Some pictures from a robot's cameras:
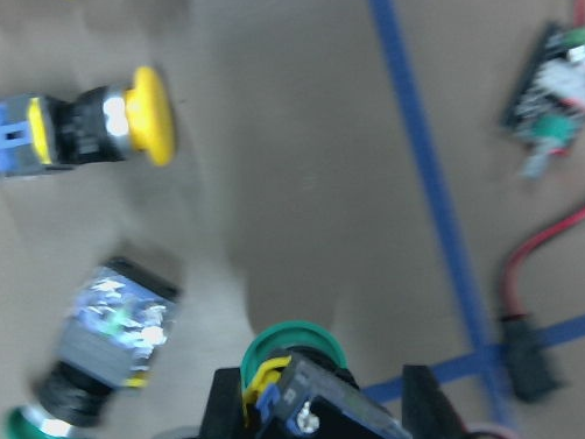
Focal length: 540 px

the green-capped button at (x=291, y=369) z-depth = 142 mm
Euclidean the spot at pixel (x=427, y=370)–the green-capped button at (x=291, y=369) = 35 mm
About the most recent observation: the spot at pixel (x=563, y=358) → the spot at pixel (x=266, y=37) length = 196 mm
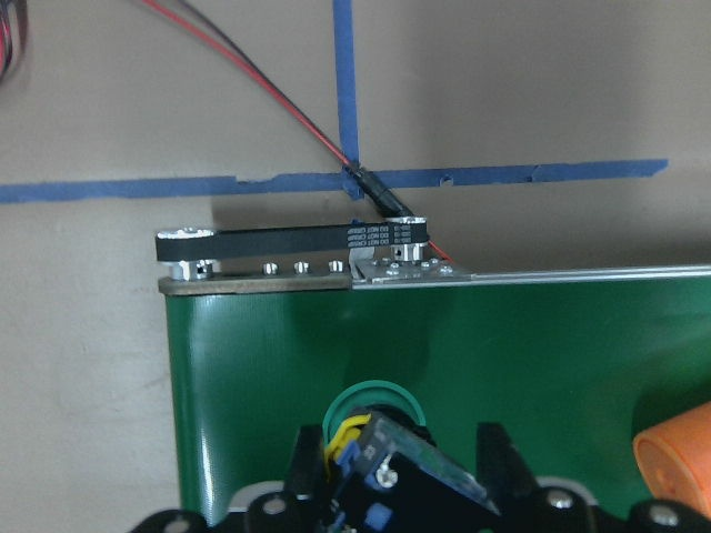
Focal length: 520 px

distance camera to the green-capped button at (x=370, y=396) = 199 mm
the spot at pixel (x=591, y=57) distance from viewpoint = 288 mm
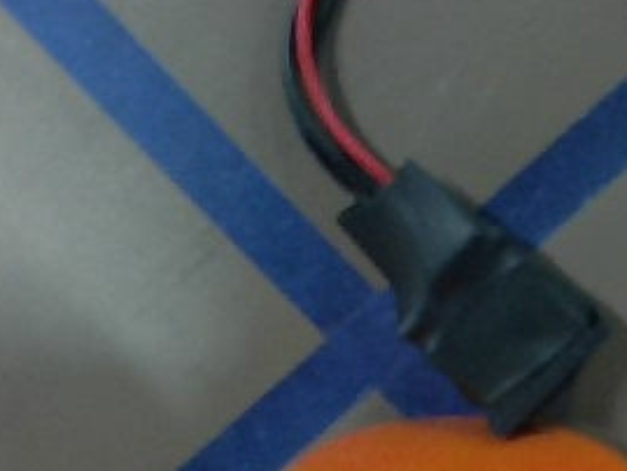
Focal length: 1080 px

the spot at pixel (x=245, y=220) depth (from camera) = 152 mm
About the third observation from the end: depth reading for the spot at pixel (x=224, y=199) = 234 mm
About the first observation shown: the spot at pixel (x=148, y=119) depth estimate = 196 mm
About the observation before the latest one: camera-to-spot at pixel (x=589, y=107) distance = 292 mm
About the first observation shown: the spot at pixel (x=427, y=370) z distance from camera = 144 mm
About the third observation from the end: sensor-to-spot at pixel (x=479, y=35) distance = 236 mm
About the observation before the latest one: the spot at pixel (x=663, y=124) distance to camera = 298 mm
